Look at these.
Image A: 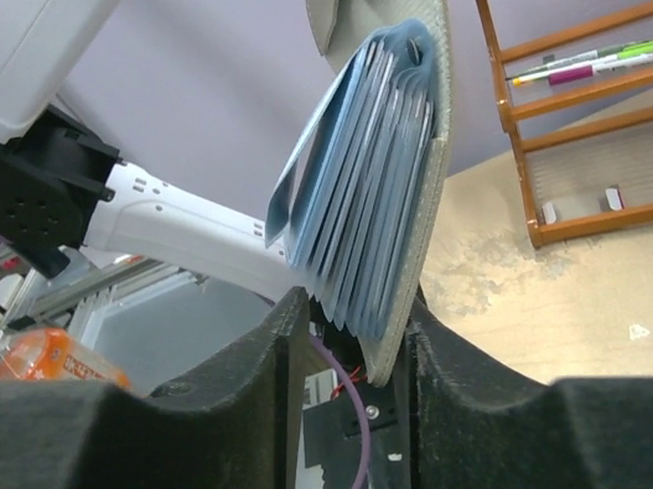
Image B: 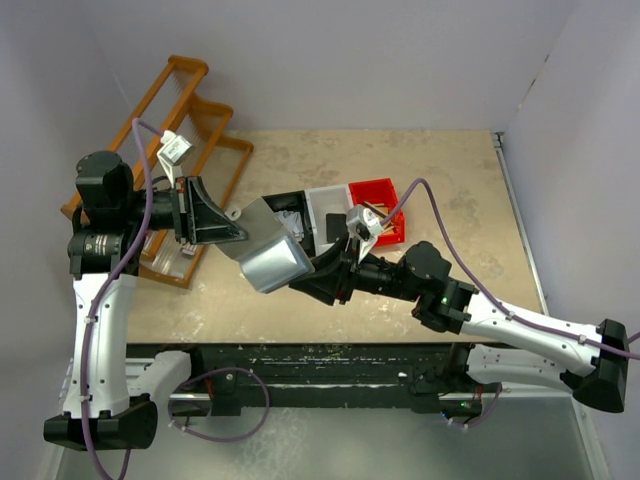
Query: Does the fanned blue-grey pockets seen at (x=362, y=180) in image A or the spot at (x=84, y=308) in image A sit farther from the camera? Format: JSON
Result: {"estimate": "spot at (x=84, y=308) in image A"}
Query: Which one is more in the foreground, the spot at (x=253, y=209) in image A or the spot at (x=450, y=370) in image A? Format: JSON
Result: {"estimate": "spot at (x=450, y=370) in image A"}
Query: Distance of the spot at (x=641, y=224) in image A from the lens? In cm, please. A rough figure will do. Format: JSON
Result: {"estimate_cm": 50}
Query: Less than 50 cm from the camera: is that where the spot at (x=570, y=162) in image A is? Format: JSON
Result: {"estimate": false}
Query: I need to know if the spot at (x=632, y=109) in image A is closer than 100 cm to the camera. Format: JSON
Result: {"estimate": true}
